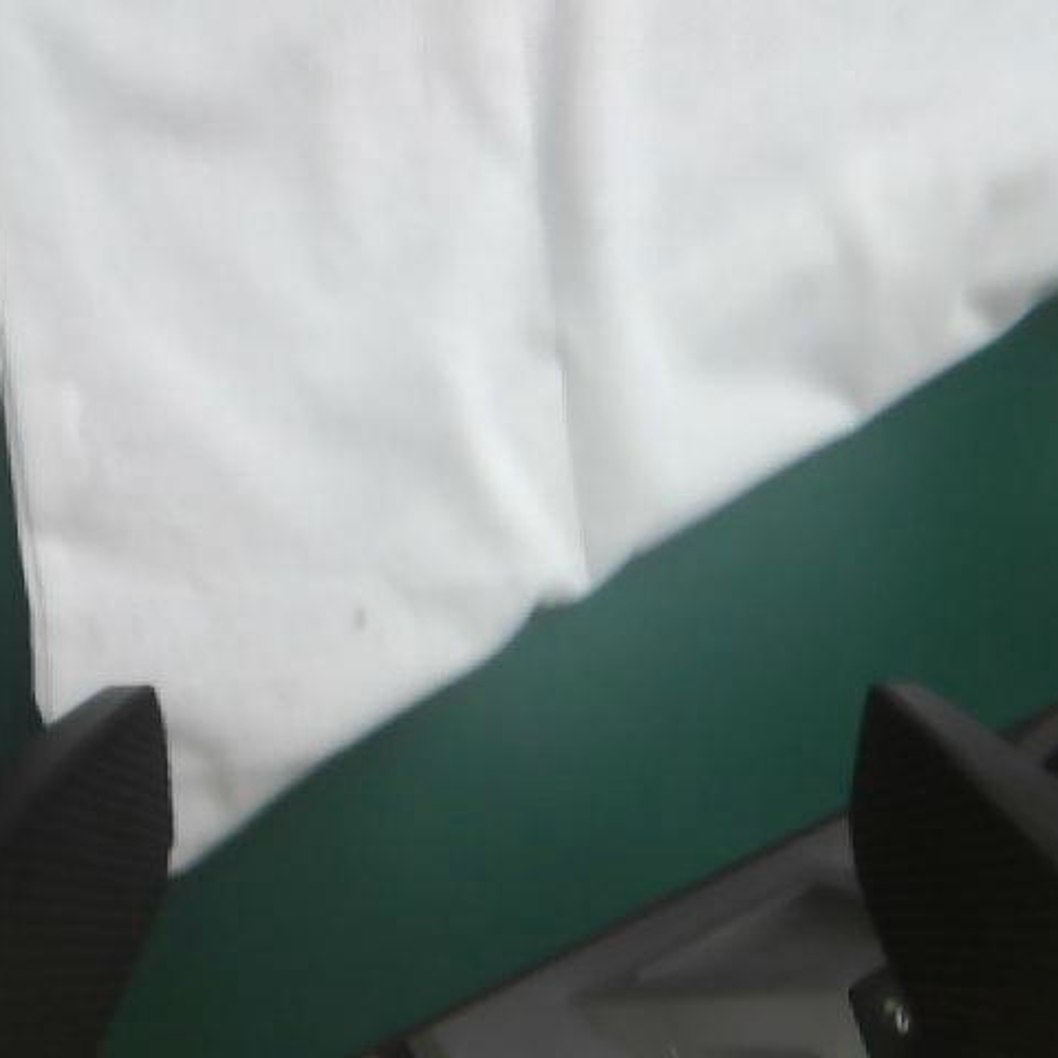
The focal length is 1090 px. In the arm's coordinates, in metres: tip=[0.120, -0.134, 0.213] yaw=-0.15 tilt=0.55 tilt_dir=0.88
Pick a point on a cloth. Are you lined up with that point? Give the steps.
Cloth: at (404, 307)
Going straight down, the gripper lands at: (336, 673)
Error right in the picture ≈ 0.017 m
Error up in the picture ≈ 0.088 m
Picture right, in the arm's axes = (cos(yaw), sin(yaw)) = (cos(-0.15), sin(-0.15)) = (0.989, -0.149)
Picture up, in the arm's axes = (-sin(yaw), cos(yaw)) = (0.149, 0.989)
Move = error right × picture right + error up × picture up = 0.017 × (0.989, -0.149) + 0.088 × (0.149, 0.989) = (0.030, 0.084) m
New position = tip + move = (0.120, -0.134) + (0.030, 0.084) = (0.150, -0.050) m
Length of the move = √(0.030² + 0.084²) = 0.089 m
Lined up (within 0.02 m)? 0.089 ≥ 0.02, so no
